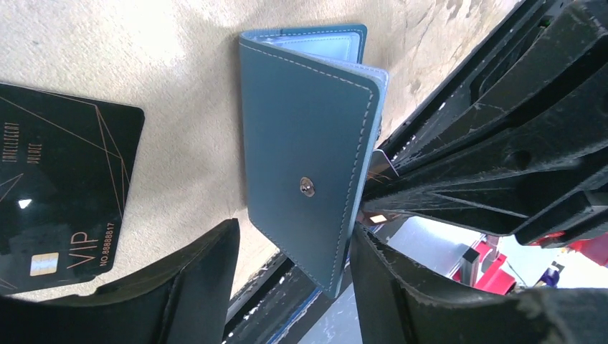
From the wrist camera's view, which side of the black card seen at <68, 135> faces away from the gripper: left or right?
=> Left
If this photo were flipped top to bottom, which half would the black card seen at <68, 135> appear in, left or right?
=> Left
